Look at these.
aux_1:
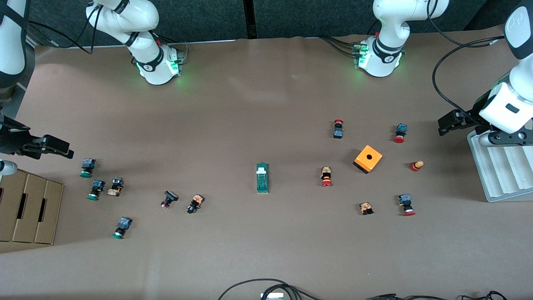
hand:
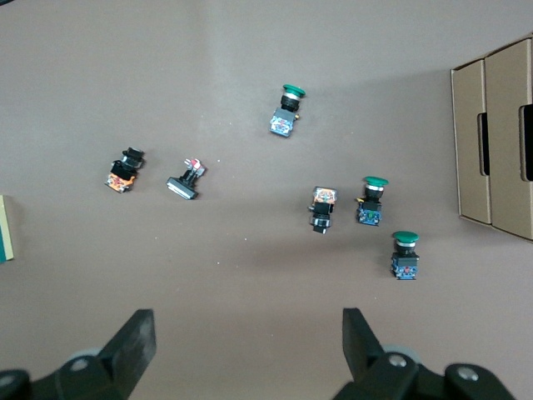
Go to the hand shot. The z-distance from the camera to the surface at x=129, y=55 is fifty-four centimetres.
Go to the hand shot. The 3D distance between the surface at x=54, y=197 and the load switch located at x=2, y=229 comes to eleven centimetres.
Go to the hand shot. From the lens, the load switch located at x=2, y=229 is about fifty-eight centimetres away.
